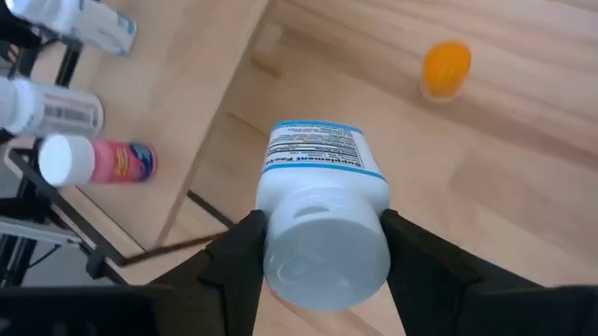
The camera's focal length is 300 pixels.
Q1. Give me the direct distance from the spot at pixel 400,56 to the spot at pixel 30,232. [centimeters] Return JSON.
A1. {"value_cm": 64.9}

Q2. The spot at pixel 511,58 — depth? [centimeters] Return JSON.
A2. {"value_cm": 30.6}

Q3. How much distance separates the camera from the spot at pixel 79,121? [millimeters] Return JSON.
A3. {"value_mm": 284}

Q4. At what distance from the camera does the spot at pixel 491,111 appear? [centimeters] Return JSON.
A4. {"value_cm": 31.1}

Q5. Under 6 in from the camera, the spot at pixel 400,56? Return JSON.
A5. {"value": false}

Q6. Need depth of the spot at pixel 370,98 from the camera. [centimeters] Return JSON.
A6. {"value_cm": 35.9}

